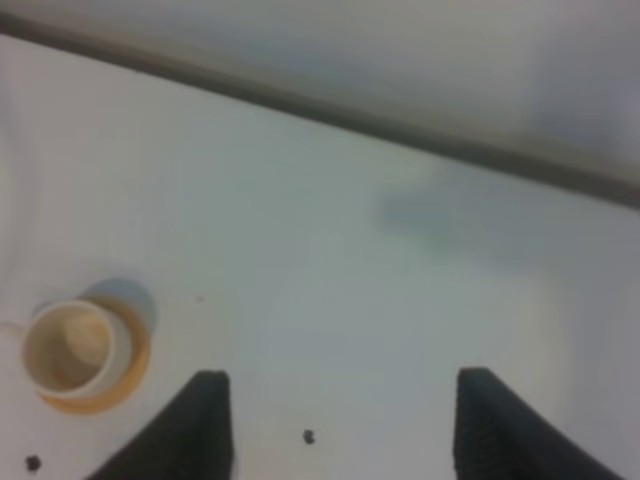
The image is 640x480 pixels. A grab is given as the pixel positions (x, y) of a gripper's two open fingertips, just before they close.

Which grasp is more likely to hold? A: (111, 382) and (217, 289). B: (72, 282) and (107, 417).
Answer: B

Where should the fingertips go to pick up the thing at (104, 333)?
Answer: [[65, 415], [109, 291]]

